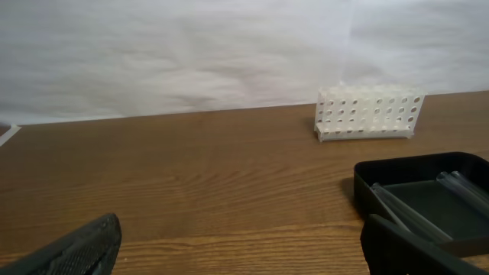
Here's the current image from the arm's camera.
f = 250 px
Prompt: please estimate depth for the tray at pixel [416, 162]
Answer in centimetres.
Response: 34.8 centimetres

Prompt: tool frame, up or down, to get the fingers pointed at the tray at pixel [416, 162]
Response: down

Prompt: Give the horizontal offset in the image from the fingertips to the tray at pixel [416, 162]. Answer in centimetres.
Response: right: 24.4 centimetres

